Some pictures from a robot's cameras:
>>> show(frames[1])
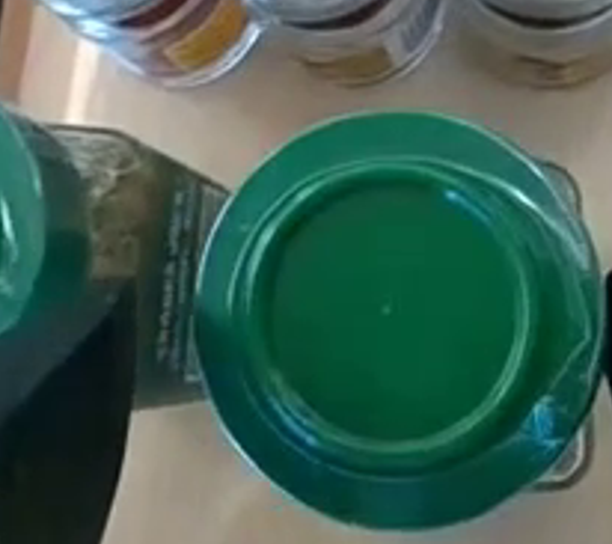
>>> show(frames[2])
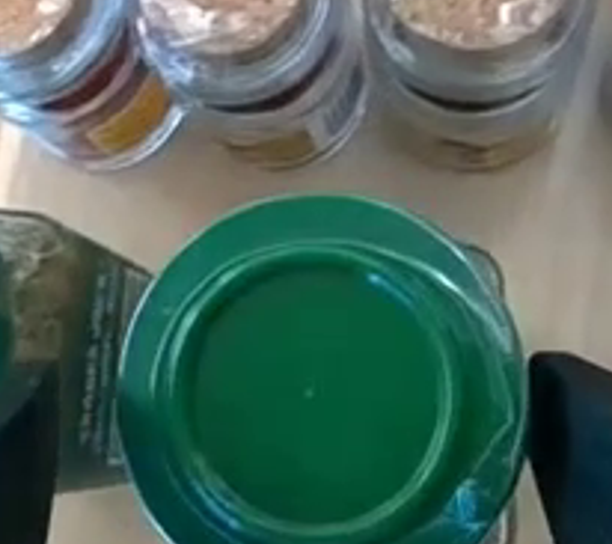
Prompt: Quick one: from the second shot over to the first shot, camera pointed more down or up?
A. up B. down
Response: B

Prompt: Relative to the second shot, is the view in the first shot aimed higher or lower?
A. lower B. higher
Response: A

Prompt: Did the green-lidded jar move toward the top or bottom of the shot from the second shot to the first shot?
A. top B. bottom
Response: A

